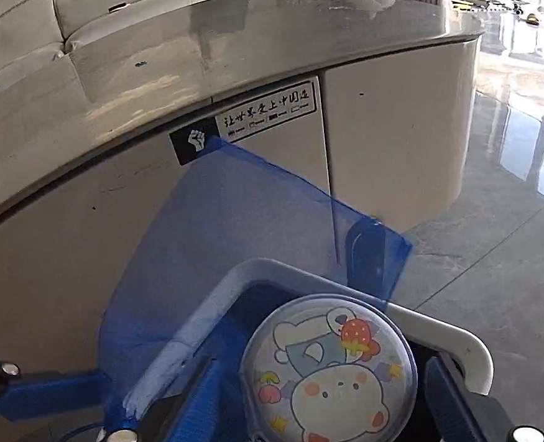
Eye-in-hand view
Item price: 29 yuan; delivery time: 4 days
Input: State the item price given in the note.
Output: 29 yuan
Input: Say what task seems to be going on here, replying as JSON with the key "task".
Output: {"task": "handling a round cartoon-printed object over a white-rimmed container"}
Input: How far into the scene is the spot at (476, 359), counting from the camera?
Output: 19.9 centimeters.
Input: Based on this photo, what's the distance between the spot at (476, 359) and the round cartoon tin at (330, 380)?
Output: 14.8 centimeters.
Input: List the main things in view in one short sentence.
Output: There is a round object with cartoon characters, a white-rimmed container, a translucent blue sheet, a pale cabinet-like unit with a sticker, a shiny metallic-looking edge and a grey floor.
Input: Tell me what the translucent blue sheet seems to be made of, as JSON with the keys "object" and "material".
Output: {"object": "translucent blue sheet", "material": "thin plastic"}
